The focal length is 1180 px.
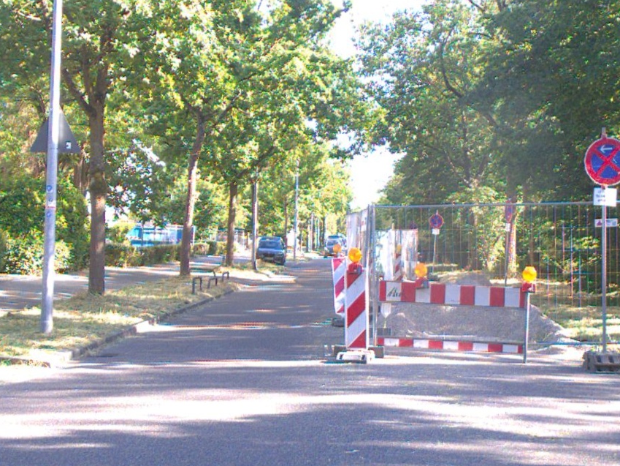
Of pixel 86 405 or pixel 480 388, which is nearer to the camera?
pixel 86 405

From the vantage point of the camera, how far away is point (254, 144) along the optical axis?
48627mm

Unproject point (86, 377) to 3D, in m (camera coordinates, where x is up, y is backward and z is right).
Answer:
(-1.64, -14.10, -2.67)

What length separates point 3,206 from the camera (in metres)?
38.7

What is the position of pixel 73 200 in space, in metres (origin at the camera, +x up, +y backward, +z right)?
(1.15, -43.87, -8.79)

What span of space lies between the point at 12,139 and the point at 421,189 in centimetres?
3327

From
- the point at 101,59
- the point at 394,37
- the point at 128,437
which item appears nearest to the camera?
the point at 128,437

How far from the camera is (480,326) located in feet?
68.2

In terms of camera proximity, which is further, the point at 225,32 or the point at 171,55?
the point at 171,55

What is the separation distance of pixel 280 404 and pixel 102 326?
8931mm

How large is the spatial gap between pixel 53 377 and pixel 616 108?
16973 millimetres

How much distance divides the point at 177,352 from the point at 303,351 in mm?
1829

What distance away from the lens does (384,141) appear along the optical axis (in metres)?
57.3

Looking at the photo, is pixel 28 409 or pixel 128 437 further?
pixel 28 409

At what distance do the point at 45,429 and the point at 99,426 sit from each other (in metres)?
0.45

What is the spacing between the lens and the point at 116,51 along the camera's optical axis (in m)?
24.4

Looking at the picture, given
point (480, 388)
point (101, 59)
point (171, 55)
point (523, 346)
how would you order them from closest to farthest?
point (480, 388) → point (523, 346) → point (101, 59) → point (171, 55)

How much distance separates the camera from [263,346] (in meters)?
18.0

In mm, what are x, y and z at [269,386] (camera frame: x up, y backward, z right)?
(-1578, -12720, -443)

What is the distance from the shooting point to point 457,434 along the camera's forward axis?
31.1ft

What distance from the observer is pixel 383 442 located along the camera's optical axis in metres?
9.07

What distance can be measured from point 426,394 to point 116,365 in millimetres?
5057

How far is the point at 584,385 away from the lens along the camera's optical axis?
43.5 ft
